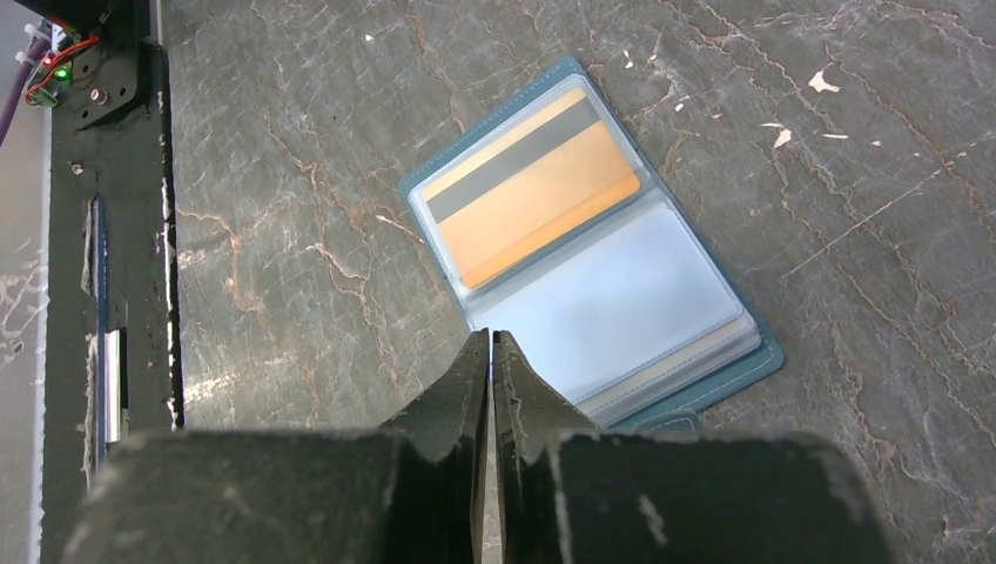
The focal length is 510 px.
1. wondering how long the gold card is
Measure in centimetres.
8.6 cm.
